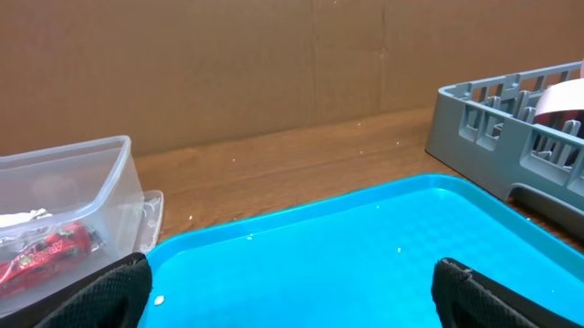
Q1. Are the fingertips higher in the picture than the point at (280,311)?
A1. Yes.

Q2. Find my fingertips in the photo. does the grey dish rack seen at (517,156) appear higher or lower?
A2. The grey dish rack seen at (517,156) is higher in the photo.

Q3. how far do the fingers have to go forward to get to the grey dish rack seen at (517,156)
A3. Along where the gripper points, the separation between its tips and the grey dish rack seen at (517,156) is 24.3 centimeters.

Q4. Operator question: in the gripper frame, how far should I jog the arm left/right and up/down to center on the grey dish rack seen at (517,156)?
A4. In gripper coordinates, pointing the fingers straight at the grey dish rack seen at (517,156) calls for a shift of 26.4 centimeters right and 7.0 centimeters down.

